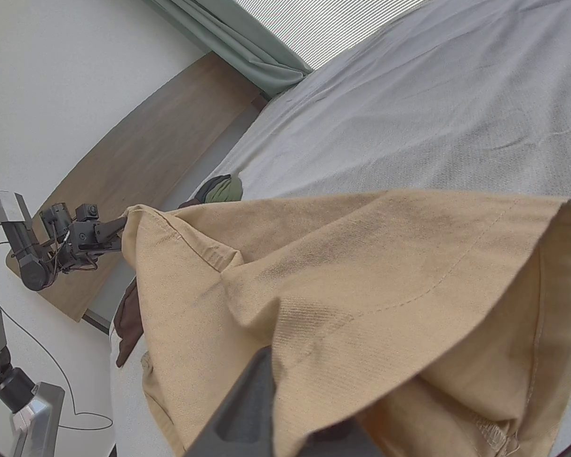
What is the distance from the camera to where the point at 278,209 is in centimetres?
21.1

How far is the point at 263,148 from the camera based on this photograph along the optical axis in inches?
25.84

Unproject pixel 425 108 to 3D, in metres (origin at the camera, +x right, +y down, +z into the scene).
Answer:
(0.157, -0.131, 0.231)

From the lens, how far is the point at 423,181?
0.18 metres

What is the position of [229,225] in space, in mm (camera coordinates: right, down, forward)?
(-56, -3, 241)

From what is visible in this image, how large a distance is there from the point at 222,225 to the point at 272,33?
125.4 centimetres

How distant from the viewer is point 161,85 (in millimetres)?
1047

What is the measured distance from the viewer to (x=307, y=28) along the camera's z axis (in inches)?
39.02

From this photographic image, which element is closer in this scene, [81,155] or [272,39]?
[81,155]

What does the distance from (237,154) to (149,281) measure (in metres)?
0.75

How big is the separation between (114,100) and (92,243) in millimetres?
994

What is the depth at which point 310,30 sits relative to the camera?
99.2 cm

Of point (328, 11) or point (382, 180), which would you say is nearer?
point (382, 180)

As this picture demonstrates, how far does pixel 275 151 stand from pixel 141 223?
0.38 meters

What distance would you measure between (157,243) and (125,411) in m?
0.32

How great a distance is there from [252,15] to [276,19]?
0.12 metres

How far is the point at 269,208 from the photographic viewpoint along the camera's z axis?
219 millimetres

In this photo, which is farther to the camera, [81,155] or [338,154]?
[81,155]

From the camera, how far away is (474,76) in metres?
0.20

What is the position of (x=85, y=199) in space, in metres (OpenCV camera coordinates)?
(-0.797, -0.109, 0.795)

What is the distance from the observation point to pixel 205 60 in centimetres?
115.5

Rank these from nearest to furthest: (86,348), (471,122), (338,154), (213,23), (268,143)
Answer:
(471,122)
(338,154)
(268,143)
(86,348)
(213,23)

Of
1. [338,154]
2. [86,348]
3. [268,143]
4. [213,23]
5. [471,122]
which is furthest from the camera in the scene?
[213,23]
